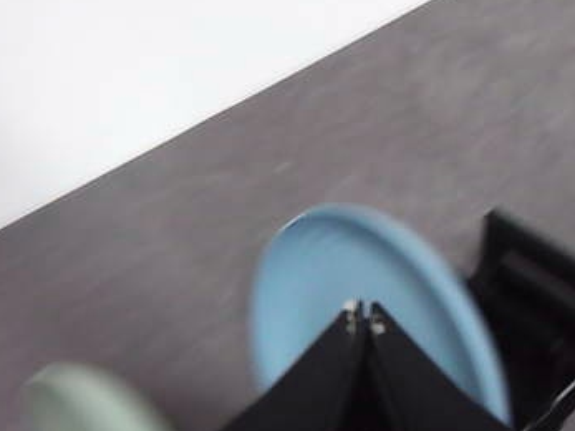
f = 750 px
> distance from camera to the green plate at (95, 423)? Use meters. Digits only.
0.353
> How far would I have to move to get from the green plate at (95, 423) to the blue plate at (345, 262) in a straight line? Use meters. Digits only.
0.175
> Identify the one closer to the camera: the surface at (322, 55) or the blue plate at (345, 262).
blue plate at (345, 262)
> Which is nearest the camera out of the surface at (88, 403) and the surface at (323, 179)?
surface at (88, 403)
